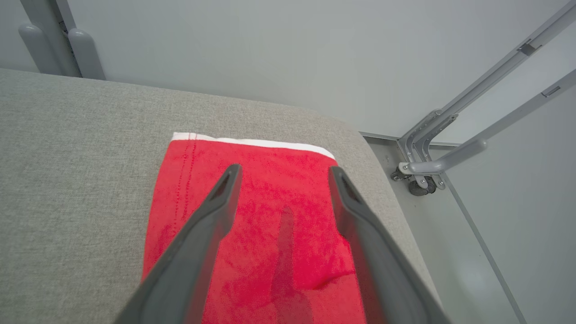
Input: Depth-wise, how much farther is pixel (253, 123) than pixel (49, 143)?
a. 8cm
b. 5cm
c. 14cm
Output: a
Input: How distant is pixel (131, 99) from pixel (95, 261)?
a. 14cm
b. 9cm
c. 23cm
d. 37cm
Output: a
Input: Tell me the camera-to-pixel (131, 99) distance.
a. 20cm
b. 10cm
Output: a
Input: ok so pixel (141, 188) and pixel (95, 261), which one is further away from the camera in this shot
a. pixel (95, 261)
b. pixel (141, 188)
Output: b
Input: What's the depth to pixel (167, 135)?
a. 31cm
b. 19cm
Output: b
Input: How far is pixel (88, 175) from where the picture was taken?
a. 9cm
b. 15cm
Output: b
